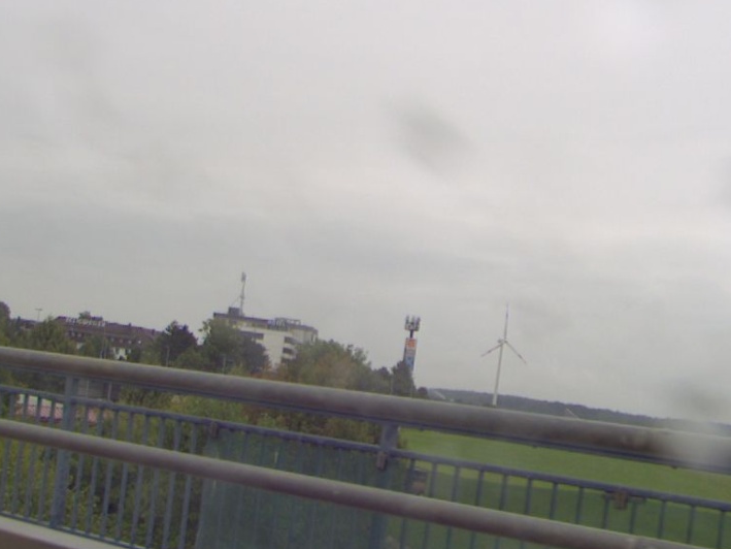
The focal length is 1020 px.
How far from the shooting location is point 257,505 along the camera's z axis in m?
5.83

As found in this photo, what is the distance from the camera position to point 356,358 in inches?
2103

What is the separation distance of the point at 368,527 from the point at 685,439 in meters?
3.34

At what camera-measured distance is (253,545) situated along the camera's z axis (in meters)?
5.87

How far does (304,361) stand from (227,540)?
52.1 meters

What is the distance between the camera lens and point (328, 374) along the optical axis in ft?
163

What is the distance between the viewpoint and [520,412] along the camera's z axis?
103 inches

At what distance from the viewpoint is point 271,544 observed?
19.1ft

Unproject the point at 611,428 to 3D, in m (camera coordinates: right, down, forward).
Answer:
(0.60, 0.36, 2.48)

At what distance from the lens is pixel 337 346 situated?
54756mm

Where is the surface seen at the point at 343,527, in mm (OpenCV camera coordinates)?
(-123, 1368, 5591)

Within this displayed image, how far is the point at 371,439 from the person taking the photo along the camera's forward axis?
163 feet

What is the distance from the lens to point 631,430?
2.46 meters

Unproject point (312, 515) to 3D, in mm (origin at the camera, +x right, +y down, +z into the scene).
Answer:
(-303, 1329, 5732)

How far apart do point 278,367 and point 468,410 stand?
158 feet
